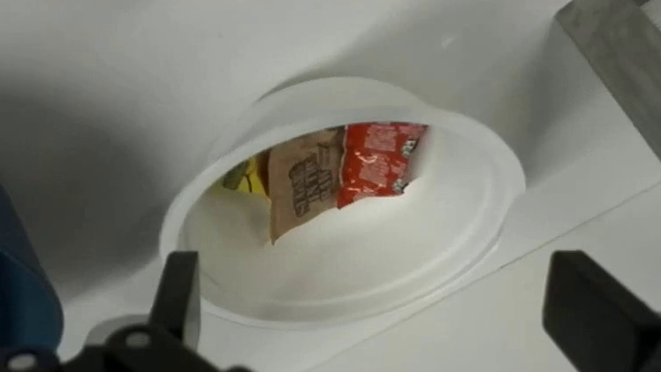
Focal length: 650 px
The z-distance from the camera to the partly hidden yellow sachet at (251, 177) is 0.290 m.
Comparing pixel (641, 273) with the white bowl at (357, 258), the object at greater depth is pixel (641, 273).
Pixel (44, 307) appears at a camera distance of 0.275 m.
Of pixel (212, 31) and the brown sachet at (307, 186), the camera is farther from the brown sachet at (307, 186).
